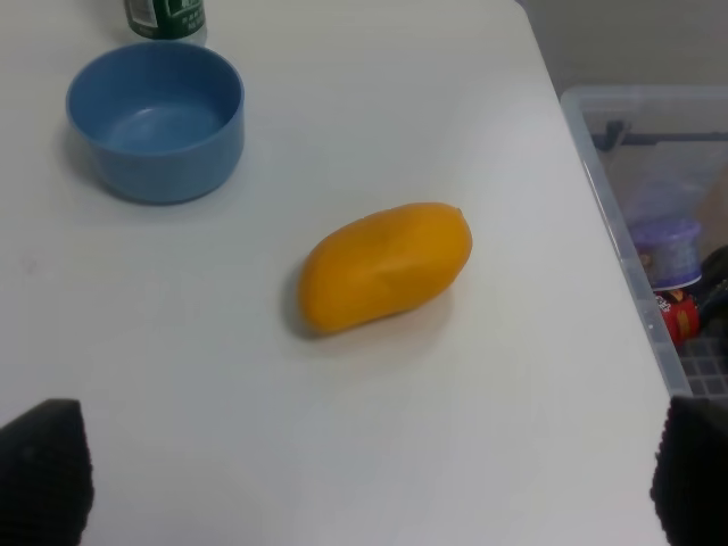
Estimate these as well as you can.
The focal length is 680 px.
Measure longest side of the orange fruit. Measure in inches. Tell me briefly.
It's about 4.5 in long.

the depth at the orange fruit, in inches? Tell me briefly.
The orange fruit sits about 15.7 in away.

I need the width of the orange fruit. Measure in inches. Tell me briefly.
Somewhere near 2.5 in.

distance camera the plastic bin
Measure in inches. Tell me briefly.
Estimated at 24.5 in.

